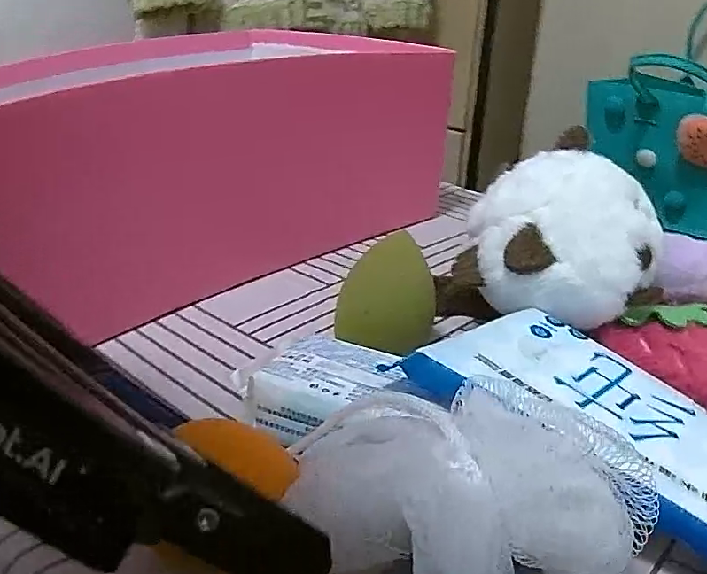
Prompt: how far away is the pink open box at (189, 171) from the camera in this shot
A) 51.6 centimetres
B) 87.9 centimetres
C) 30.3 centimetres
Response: C) 30.3 centimetres

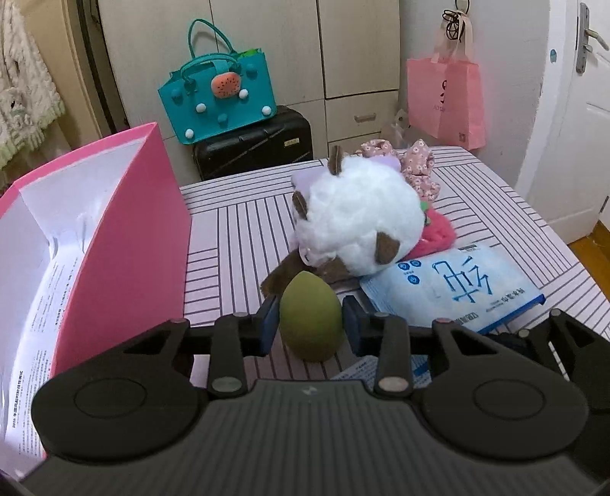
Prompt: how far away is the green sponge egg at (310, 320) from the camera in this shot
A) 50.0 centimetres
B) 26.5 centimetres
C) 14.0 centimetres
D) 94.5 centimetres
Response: C) 14.0 centimetres

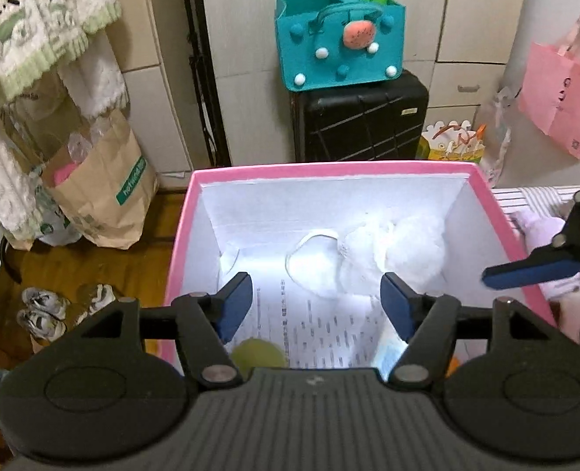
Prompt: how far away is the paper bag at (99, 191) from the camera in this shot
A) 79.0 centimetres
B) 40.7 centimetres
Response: A) 79.0 centimetres

